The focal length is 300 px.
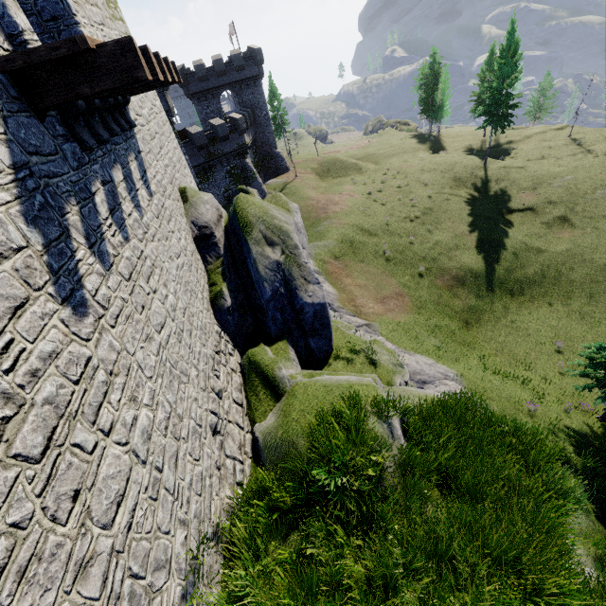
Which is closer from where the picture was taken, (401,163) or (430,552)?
(430,552)

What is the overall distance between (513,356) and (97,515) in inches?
1034

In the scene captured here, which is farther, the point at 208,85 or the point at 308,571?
the point at 208,85

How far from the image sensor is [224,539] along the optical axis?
620 cm

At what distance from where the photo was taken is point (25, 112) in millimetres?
4371

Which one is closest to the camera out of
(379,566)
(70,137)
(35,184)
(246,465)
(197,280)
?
(35,184)

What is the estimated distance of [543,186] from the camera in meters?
36.0

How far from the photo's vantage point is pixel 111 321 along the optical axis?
15.7 feet

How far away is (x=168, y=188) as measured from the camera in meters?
10.7

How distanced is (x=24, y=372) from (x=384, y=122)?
9379 cm

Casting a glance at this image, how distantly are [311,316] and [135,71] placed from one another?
9741 millimetres

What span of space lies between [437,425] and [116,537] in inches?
278

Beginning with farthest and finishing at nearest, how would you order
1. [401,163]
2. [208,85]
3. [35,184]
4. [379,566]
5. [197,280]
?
[401,163] → [208,85] → [197,280] → [379,566] → [35,184]

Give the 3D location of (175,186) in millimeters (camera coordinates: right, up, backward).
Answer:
(-5014, 4604, -11930)

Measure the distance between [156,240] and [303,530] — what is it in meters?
7.42

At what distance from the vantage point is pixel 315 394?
8914 millimetres

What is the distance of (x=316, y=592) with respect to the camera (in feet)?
15.4

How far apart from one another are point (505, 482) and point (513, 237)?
32.0 m

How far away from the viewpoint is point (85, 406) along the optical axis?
3.71 meters

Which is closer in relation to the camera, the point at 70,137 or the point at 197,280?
the point at 70,137

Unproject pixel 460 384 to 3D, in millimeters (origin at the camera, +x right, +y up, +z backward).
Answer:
(8829, -4587, -16969)

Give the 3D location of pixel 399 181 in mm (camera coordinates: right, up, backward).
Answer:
(13143, 16640, -41438)

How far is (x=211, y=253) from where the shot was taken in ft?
41.2
